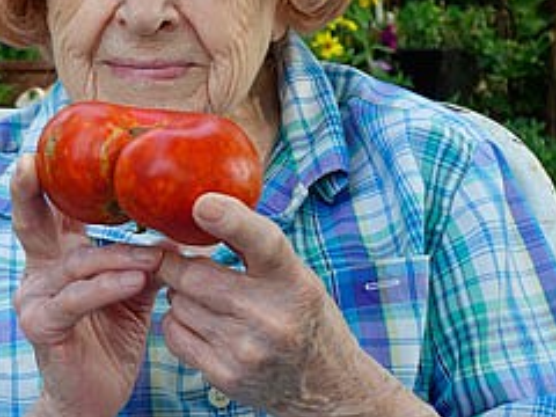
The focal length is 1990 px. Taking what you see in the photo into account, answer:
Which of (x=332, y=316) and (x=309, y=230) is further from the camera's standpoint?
(x=309, y=230)

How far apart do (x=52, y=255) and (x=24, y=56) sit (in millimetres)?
2687

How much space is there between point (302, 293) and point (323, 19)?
60 cm

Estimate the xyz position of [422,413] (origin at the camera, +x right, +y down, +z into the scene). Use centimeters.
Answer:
(13, 19, 187)

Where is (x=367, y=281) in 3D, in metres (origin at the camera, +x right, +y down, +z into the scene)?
(0.09, 0.07, 2.06)

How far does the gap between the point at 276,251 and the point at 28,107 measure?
700mm

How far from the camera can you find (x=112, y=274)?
5.52ft

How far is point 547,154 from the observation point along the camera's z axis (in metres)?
4.00

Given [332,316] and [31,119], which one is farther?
[31,119]

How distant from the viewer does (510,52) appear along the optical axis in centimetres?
496

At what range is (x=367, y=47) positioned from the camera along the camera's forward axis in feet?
14.5

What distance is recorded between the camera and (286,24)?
2216 mm

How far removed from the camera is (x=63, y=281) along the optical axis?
1.71 metres

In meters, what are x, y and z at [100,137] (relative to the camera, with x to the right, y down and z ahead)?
(-0.15, -0.06, 1.70)

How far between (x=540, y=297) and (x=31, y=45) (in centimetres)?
68

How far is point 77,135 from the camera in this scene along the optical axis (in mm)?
1707

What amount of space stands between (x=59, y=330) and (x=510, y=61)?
11.1 feet

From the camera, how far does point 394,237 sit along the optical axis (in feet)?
6.83

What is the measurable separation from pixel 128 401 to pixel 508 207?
0.45 m

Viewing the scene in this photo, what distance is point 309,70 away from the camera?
222 cm
